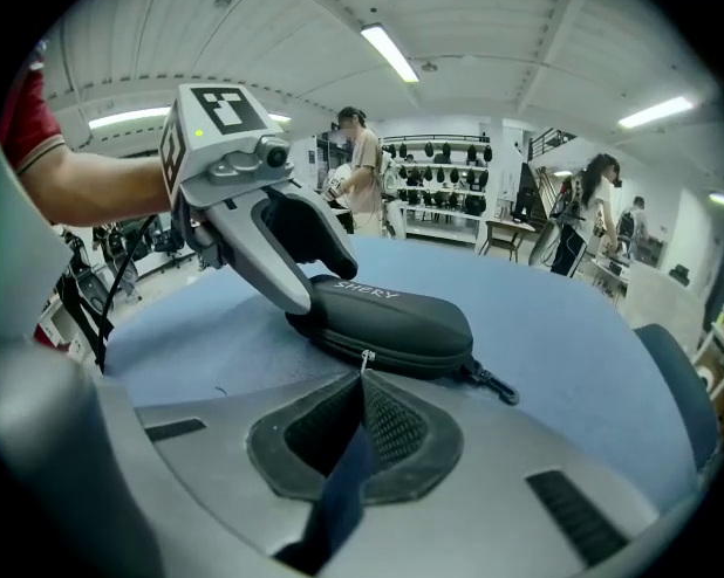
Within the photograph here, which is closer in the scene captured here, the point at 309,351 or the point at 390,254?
the point at 309,351

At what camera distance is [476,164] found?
234.5 cm

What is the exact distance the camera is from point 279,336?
18.7cm

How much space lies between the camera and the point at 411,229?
11.651 ft

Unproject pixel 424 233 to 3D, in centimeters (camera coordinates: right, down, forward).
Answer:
(130.1, -115.1, 344.8)

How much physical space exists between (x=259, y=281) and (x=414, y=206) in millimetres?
3646

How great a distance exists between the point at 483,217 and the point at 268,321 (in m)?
3.63

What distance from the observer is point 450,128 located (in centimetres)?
509.2

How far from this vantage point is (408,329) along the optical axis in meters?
0.10

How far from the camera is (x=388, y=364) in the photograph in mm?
105

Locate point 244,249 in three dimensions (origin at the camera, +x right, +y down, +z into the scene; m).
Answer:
(-0.072, -0.024, 0.095)

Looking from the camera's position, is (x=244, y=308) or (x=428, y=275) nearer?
(x=244, y=308)

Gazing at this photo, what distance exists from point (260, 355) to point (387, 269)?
248 mm

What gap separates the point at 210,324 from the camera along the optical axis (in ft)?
0.65

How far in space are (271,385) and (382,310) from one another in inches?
4.71

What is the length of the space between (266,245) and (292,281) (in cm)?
3.0

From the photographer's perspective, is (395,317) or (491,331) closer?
(395,317)

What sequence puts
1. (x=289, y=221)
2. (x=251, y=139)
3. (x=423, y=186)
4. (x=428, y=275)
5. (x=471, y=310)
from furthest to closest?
(x=423, y=186)
(x=428, y=275)
(x=471, y=310)
(x=289, y=221)
(x=251, y=139)

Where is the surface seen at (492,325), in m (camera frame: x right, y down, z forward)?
(0.161, 0.047, 0.188)

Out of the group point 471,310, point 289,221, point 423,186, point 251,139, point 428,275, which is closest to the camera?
point 251,139

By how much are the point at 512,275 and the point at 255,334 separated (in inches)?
17.64

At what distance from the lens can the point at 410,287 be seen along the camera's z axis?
273 millimetres

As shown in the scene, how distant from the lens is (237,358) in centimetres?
15.7
